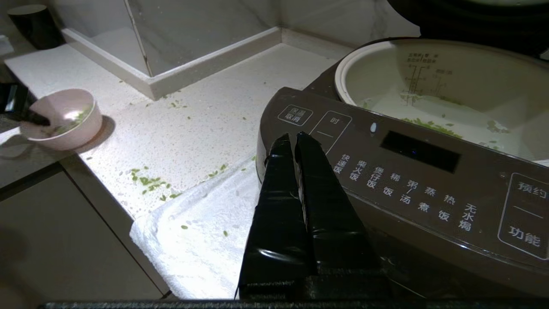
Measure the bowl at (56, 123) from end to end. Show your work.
Actual size ≈ 13.3 cm
Edges: (24, 137), (98, 106)
Size in pixels = sqrt((98 - 24)^2 + (137 - 106)^2) = 80 px
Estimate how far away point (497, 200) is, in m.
0.138
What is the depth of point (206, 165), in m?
0.438
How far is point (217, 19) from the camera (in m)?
0.627
